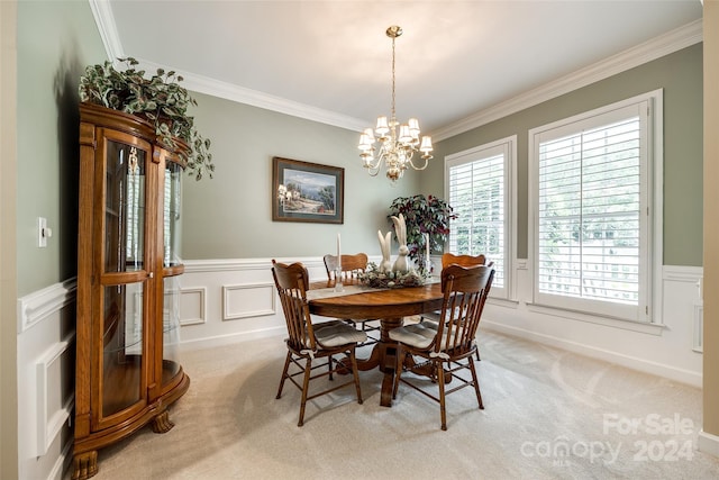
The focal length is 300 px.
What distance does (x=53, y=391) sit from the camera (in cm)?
138

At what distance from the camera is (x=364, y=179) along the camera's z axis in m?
4.45

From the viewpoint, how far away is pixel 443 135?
4.62 meters

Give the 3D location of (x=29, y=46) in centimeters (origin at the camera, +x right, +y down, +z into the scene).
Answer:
(-137, -80, 126)

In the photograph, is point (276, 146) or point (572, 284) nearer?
point (572, 284)

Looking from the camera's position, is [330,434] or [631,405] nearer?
[330,434]

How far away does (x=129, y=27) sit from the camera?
246 cm

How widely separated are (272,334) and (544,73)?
4115mm

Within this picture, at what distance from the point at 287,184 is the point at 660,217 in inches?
145

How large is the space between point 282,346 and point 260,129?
2503 millimetres

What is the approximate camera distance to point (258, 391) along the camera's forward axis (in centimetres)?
231

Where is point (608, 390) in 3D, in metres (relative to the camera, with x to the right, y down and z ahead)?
(1.92, 1.16, 2.34)

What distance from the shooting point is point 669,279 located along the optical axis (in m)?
2.56

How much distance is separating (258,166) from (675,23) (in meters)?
3.96

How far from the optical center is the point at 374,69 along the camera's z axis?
302 cm

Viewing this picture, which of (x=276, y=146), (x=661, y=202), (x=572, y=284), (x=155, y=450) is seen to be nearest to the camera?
(x=155, y=450)

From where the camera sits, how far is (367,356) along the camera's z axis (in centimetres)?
305

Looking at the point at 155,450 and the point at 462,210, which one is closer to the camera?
the point at 155,450

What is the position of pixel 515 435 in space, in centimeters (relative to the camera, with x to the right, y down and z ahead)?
(92, 115, 179)

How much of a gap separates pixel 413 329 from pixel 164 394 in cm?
167

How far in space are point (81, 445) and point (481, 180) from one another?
171 inches

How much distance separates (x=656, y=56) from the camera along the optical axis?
264cm

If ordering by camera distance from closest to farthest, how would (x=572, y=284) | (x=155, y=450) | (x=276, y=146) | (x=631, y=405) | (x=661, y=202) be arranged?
(x=155, y=450) → (x=631, y=405) → (x=661, y=202) → (x=572, y=284) → (x=276, y=146)
